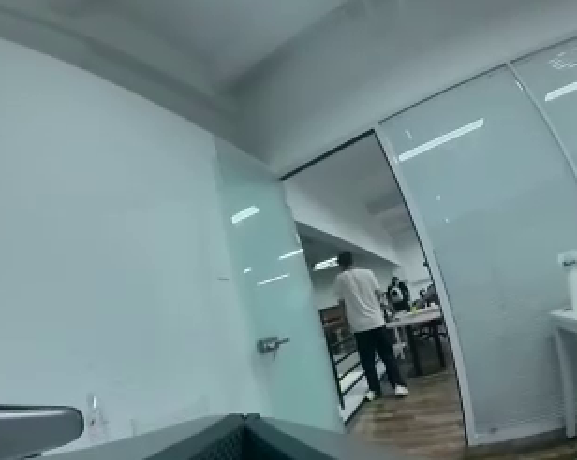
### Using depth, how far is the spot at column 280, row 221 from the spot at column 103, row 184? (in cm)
about 130.1 centimeters

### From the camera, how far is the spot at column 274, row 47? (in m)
about 2.330 meters

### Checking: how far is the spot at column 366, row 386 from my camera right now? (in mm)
about 2954 millimeters

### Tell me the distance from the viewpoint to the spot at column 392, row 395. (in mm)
about 2624 millimeters

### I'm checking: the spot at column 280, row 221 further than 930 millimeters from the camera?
yes

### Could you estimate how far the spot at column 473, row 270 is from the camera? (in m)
about 1.577 meters

